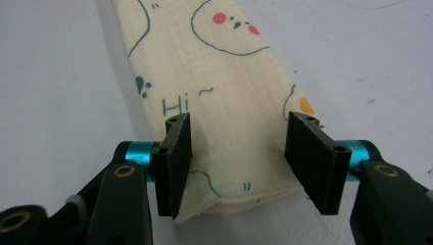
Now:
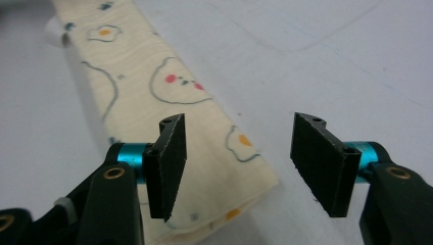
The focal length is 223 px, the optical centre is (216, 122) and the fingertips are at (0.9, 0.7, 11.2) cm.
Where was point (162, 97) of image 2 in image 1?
[207, 39]
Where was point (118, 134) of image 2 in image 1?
[148, 75]
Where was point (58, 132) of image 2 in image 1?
[72, 59]
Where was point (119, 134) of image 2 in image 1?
[149, 75]
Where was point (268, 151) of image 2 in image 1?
[328, 121]
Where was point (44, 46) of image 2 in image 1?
out of view
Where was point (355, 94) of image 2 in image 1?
out of view
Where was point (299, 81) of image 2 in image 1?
[372, 44]
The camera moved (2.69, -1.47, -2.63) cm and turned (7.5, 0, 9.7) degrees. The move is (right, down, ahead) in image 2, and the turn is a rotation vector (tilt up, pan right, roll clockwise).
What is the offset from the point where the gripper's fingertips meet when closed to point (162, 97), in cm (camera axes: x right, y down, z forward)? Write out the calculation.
In image 1: (207, 39)
Lens distortion: small
Corrected for the turn = (207, 39) rotated by (-7.5, 0, -9.7) degrees = (196, 73)
Disparity in x = 196 - 162 = 34 px
Pixels from centre = 196 - 216 = -20 px
Depth = (focal length · move right - pixels from centre · move ahead) / disparity = (223 · 2.69 - (-20) · (-2.63)) / 34 = (599.87 - 52.6) / 34 = 547.27 / 34 = 16.1 cm
Right of the camera = (x - centre x) · depth / focal length = (162 - 216) · 16.1 / 223 = -3.9 cm
Down from the camera = (y - centre y) · depth / focal length = (97 - 122) · 16.1 / 223 = -1.8 cm
From the fingertips = (right, down, depth) - fingertips = (-3.9, -1.8, 16.1) - (0.9, 0.7, 11.2) = (-4.8, -2.5, 4.9) cm
Would the fingertips close on that exact spot? no
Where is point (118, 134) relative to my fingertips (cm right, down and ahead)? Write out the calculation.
In image 1: (148, 75)
Lens distortion: small
Corrected for the turn = (148, 75) rotated by (-7.5, 0, -9.7) degrees = (145, 117)
Disparity in x = 145 - 118 = 27 px
Pixels from centre = 145 - 216 = -71 px
Depth = (focal length · move right - pixels from centre · move ahead) / disparity = (223 · 2.69 - (-71) · (-2.63)) / 27 = (599.87 - 186.73) / 27 = 413.14 / 27 = 15.3 cm
Right of the camera = (x - centre x) · depth / focal length = (118 - 216) · 15.3 / 223 = -6.7 cm
Down from the camera = (y - centre y) · depth / focal length = (134 - 122) · 15.3 / 223 = 0.8 cm
From the fingertips = (right, down, depth) - fingertips = (-6.7, 0.8, 15.3) - (0.9, 0.7, 11.2) = (-7.6, 0.1, 4.1) cm
Would the fingertips close on that exact spot? no
